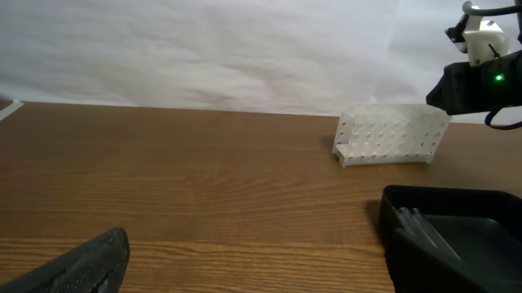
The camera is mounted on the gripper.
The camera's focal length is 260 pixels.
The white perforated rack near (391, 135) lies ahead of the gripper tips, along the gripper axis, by 13.4 inches.
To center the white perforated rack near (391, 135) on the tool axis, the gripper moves 8.6 inches right and 4.1 inches down.
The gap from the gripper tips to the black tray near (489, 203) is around 15.8 inches.
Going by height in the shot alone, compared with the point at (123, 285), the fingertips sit higher.
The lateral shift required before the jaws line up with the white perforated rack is 8.6 inches right.
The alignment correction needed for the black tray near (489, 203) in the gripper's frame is 12.0 inches right and 5.7 inches down.
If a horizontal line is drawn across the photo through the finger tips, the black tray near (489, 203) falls above it.
